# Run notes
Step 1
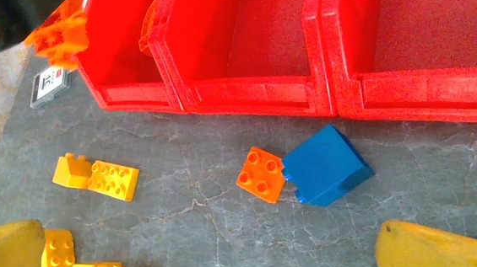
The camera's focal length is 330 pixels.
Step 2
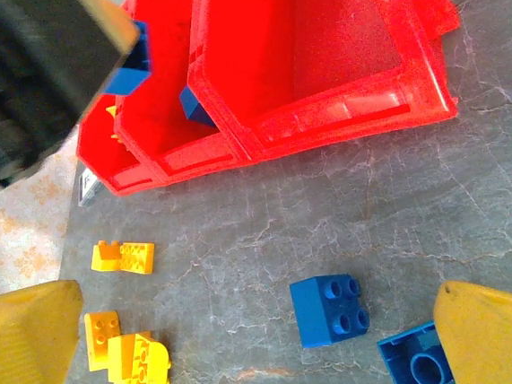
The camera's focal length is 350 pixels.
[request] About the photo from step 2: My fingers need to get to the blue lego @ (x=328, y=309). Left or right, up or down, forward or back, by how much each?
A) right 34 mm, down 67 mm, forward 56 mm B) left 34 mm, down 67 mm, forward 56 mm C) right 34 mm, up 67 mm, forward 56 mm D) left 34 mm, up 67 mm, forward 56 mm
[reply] A) right 34 mm, down 67 mm, forward 56 mm
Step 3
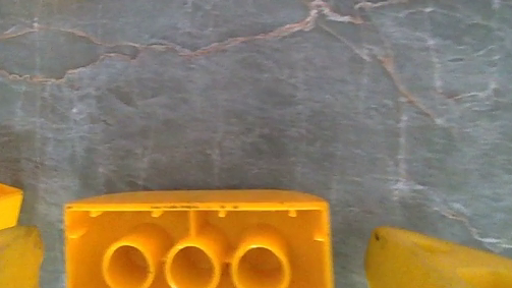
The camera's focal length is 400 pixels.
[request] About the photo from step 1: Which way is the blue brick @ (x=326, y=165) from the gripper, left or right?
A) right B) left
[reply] A) right
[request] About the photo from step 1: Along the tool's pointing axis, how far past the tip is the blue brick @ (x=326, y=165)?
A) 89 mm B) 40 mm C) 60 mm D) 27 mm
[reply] A) 89 mm
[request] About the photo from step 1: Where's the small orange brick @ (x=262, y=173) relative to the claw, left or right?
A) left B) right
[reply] B) right
